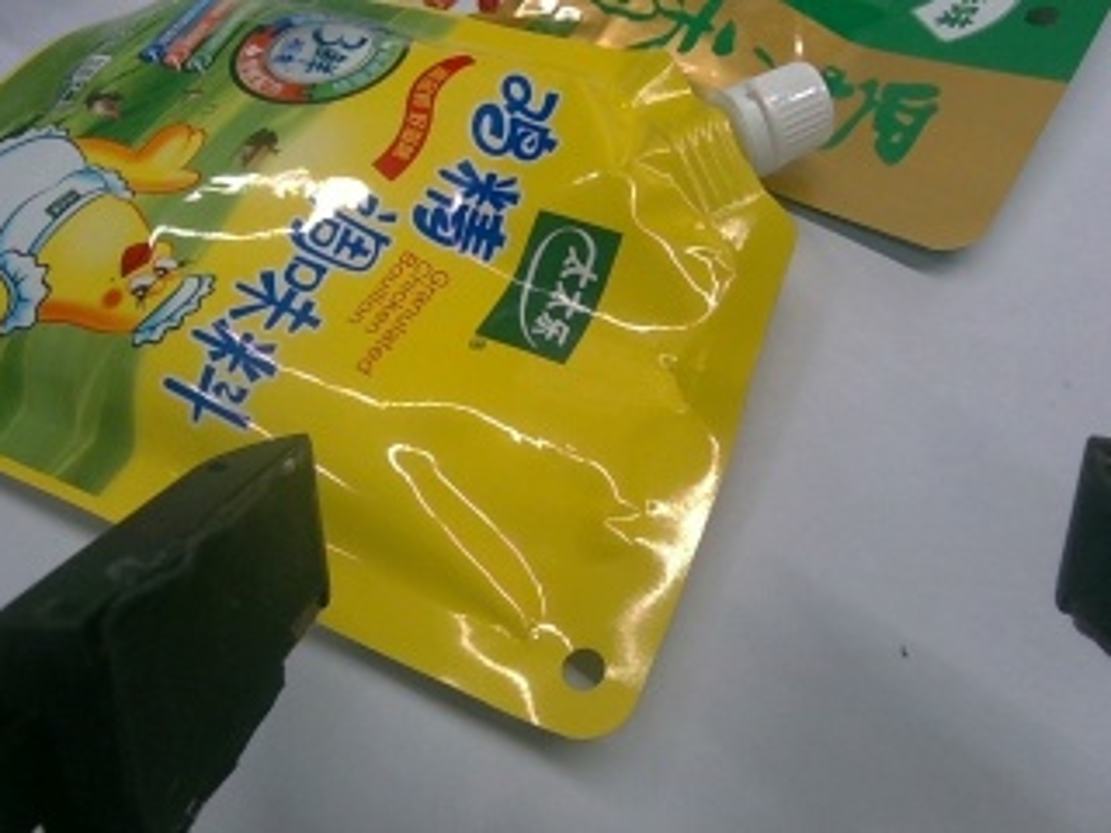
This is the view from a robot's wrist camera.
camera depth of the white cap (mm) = 163
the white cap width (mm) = 22
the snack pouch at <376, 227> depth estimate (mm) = 154
